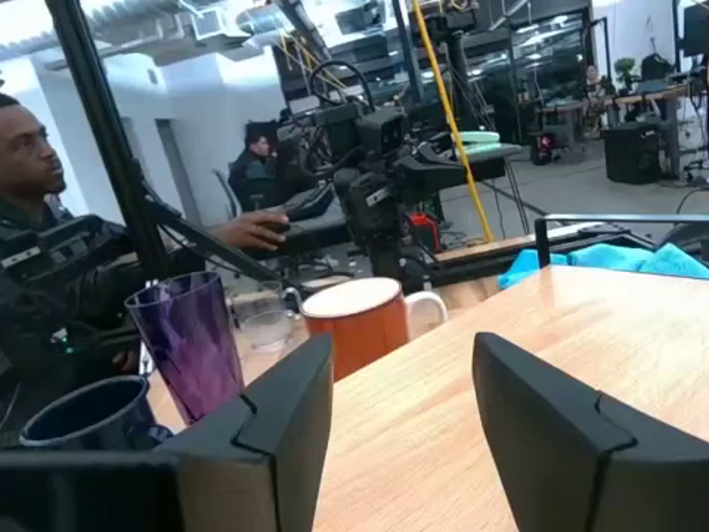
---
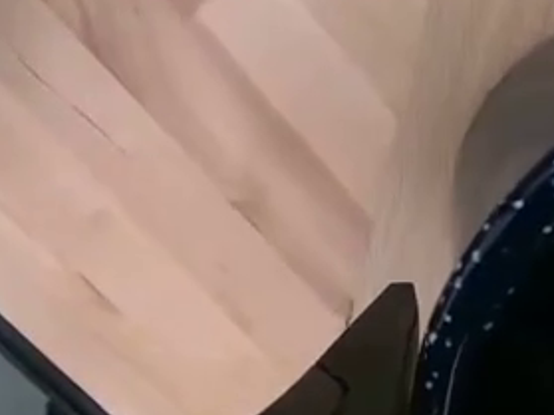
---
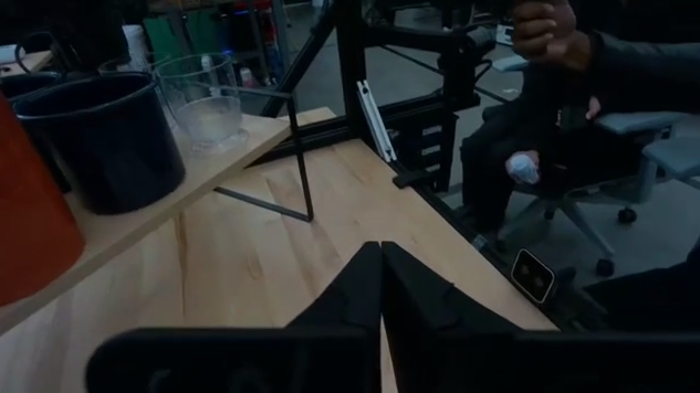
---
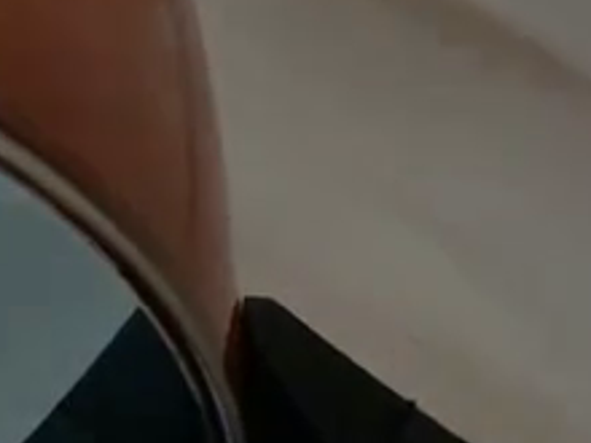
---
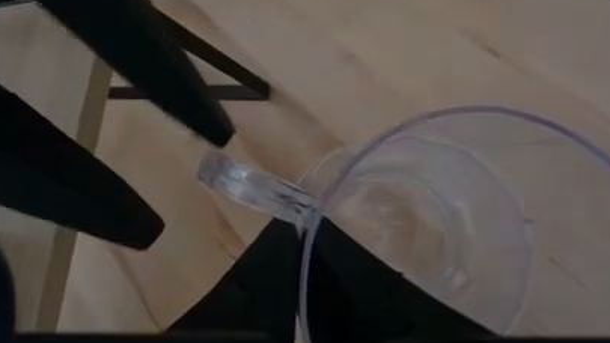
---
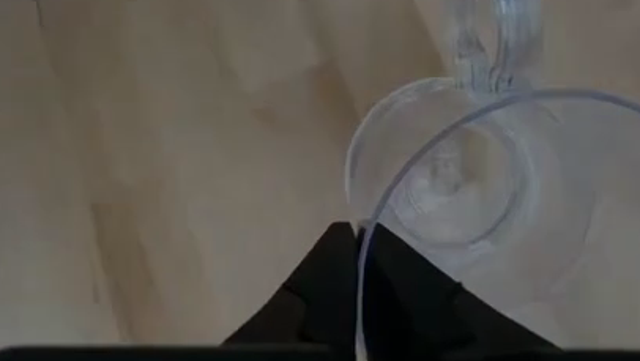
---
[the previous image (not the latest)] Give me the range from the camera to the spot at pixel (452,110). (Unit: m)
About 0.27 metres

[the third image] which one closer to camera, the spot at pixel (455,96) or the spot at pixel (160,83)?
The spot at pixel (160,83)

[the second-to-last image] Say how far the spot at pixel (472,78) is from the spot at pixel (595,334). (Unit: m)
About 0.14 metres

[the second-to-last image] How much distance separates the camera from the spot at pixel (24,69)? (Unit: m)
About 0.23 metres

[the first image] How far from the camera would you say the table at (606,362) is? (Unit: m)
About 0.19 metres

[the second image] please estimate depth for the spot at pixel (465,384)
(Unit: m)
About 0.07 metres

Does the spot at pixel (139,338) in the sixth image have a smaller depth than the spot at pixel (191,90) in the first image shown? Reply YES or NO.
YES

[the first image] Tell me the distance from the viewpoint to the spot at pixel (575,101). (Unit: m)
About 5.16 metres

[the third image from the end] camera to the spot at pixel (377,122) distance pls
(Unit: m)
About 0.30 metres

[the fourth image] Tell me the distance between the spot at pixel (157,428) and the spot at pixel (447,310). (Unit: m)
About 0.25 metres

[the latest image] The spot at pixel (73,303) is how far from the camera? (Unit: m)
About 0.25 metres

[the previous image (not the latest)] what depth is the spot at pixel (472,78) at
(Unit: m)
About 0.28 metres

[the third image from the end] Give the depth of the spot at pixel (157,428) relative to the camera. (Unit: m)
About 0.07 metres

